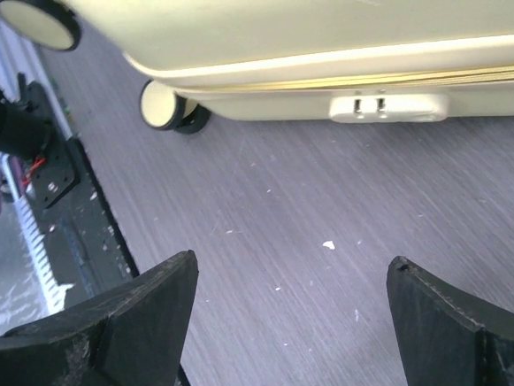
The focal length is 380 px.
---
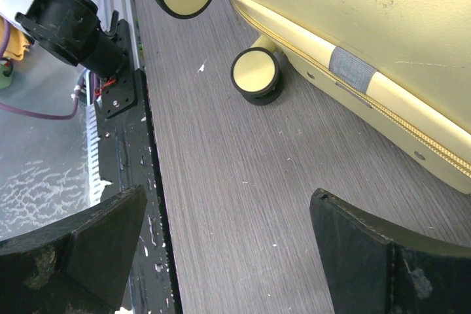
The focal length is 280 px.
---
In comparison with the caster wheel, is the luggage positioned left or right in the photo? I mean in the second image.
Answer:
right
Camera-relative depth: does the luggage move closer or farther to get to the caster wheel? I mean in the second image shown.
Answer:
farther
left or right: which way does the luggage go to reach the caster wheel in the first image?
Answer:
left
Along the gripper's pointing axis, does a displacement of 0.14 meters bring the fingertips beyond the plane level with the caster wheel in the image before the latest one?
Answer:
No.
